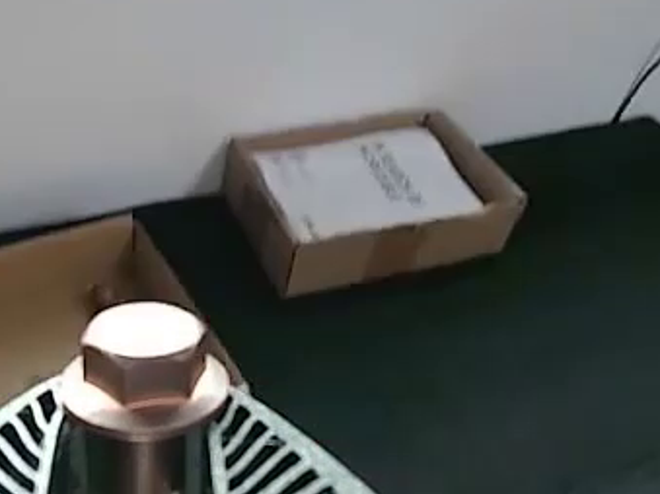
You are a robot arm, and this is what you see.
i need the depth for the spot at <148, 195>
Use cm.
61.0 centimeters
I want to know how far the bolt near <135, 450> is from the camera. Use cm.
10.9 centimeters
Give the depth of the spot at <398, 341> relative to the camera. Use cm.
57.3 centimeters
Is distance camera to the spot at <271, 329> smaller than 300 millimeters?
no
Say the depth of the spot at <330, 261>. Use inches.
22.6 inches
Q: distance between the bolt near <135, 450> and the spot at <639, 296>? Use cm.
61.0 centimeters
